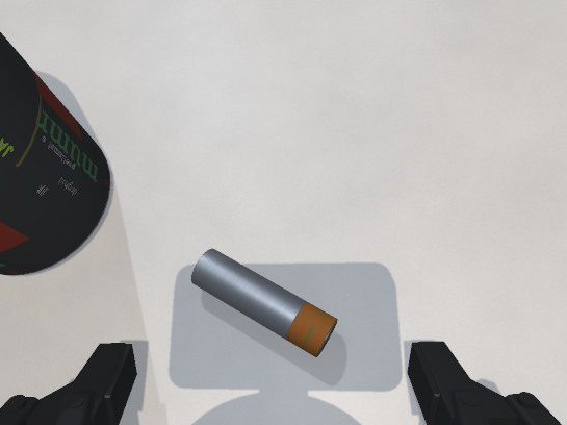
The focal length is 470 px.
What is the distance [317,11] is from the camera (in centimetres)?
21.3

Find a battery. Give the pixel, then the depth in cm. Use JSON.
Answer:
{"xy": [264, 301], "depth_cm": 14.9}

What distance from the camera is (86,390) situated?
0.12 meters

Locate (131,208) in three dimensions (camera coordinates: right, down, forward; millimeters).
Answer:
(-60, -1, 182)

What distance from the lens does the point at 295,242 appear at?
0.17 m

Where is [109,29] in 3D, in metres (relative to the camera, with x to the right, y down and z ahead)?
(-0.081, -0.084, 0.220)

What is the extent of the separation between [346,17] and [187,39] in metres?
0.07

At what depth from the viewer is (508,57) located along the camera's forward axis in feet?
0.64

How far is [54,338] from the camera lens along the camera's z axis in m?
0.17

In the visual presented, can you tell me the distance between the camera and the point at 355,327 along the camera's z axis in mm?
157

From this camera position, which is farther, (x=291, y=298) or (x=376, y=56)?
(x=376, y=56)

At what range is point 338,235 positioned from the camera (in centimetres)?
17.1

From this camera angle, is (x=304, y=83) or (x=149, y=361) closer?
(x=149, y=361)

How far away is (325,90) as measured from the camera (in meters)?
0.20

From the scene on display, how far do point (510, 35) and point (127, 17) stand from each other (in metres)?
0.17

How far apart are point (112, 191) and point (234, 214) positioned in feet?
0.17

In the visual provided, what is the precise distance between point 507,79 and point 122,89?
160mm
